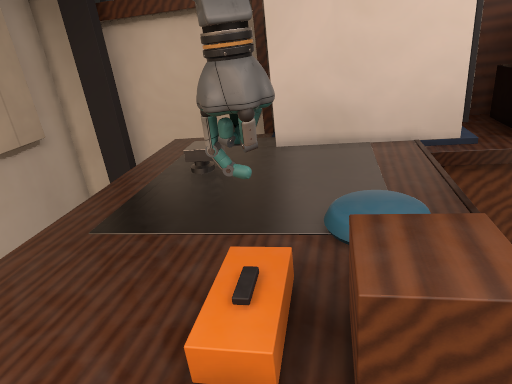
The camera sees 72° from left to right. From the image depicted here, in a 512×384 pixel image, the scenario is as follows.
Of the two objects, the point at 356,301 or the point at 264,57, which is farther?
the point at 264,57

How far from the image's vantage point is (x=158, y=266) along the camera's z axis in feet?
1.968

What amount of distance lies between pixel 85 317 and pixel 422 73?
3.352 ft

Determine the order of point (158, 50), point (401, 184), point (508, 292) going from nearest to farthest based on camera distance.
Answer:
point (508, 292), point (401, 184), point (158, 50)

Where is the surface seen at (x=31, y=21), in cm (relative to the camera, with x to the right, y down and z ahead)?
(-102.1, -77.6, 160.8)

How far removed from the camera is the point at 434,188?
2.505 ft

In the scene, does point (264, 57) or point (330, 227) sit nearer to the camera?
point (330, 227)

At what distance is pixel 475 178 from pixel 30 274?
1.169m

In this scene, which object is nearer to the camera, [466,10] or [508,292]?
[508,292]

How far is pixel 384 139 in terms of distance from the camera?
3.627ft

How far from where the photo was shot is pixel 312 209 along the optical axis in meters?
0.727

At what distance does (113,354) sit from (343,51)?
95.1cm

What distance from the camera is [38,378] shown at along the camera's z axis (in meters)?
0.411

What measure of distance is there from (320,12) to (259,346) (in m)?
0.949

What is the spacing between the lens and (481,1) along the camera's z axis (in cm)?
92.7

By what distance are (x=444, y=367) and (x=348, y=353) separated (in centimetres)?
12.3

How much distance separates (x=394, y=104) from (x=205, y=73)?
82.0cm

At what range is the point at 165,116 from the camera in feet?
5.554

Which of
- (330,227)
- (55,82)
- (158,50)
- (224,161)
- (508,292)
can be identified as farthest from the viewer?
(55,82)

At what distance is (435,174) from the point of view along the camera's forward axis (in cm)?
83.2

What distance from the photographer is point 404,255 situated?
320mm

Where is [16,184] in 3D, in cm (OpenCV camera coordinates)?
(-102.5, -3.2, 151.2)

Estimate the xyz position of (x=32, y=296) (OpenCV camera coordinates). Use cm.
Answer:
(-35.4, 16.6, 56.0)
